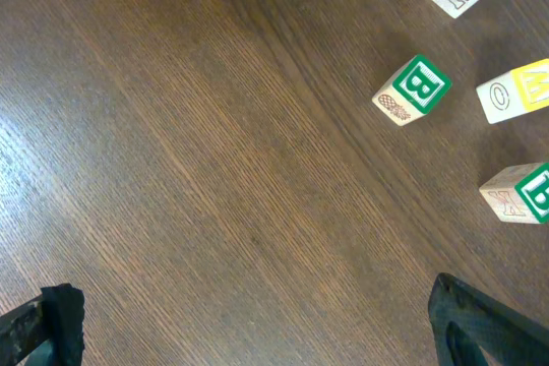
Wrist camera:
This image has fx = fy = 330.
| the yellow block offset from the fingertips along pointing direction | 154 millimetres |
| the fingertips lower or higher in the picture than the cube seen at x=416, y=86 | lower |
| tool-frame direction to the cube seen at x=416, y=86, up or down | up |
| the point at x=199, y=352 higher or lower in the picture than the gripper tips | lower |
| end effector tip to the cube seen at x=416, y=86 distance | 186 millimetres |
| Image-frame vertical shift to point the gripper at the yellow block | up |
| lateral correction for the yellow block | right: 190 millimetres |
